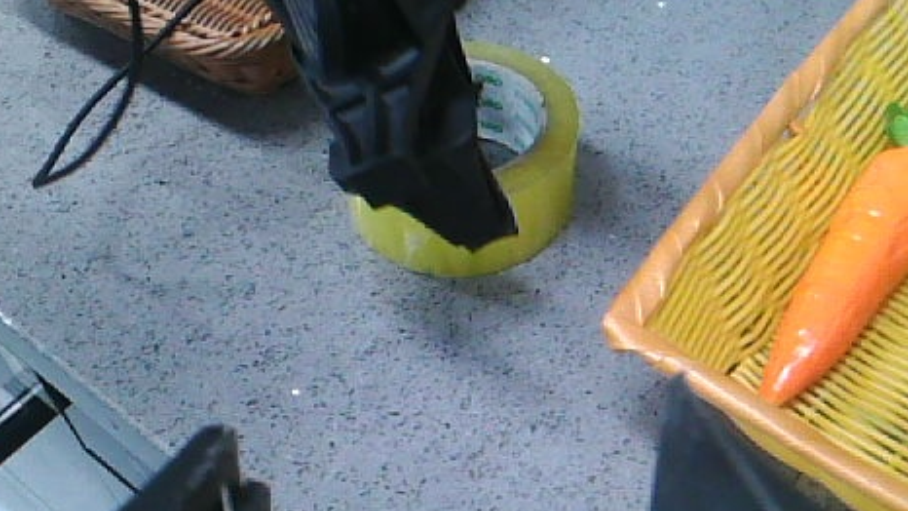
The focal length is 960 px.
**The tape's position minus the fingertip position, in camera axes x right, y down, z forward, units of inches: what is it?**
(1.6, -3.4, 13.2)

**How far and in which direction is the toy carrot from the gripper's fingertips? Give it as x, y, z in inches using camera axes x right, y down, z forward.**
(7.0, -1.3, 10.6)

